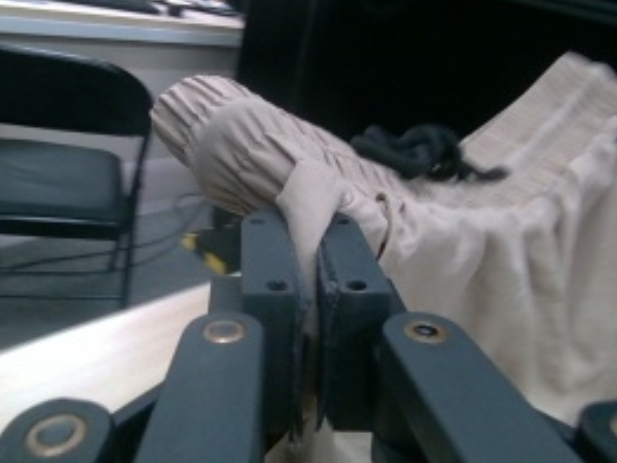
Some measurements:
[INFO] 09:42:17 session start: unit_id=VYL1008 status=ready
the depth at the spot at pixel 98,213? 110.6 cm
delta depth the spot at pixel 171,272 vs the black folding chair at 29,159? 49.5 cm
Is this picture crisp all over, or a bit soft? A bit soft and blurry.
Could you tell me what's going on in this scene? A dark two-fingered gripper is pinching a piece of beige fabric with a gathered, elastic-looking edge. The fabric lies over a light-coloured surface, with a bundle of black cord resting on it. A dark chair and a desk are visible in the background on the left.
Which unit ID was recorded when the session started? The recorded unit ID was VYL1008.
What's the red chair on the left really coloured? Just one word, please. Black.
